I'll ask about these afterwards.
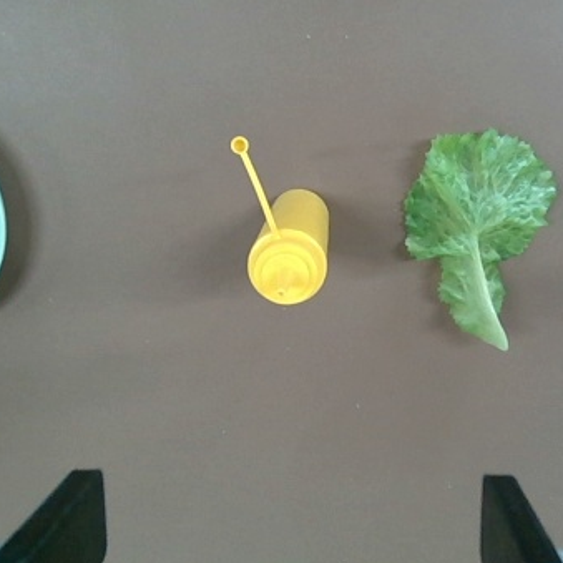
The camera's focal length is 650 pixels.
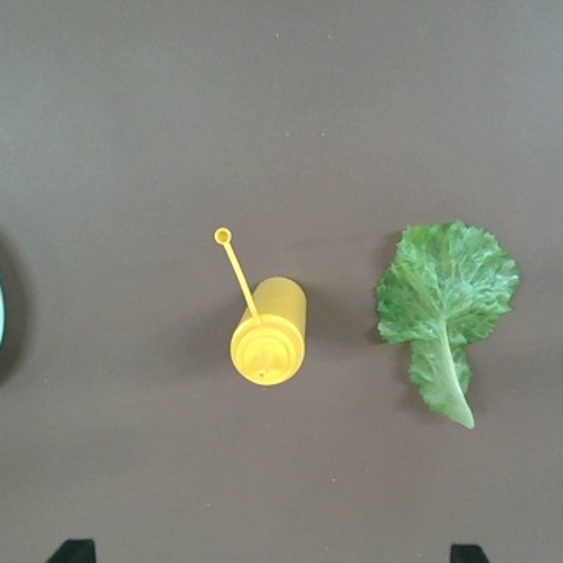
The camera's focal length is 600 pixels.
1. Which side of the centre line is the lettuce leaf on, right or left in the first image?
right
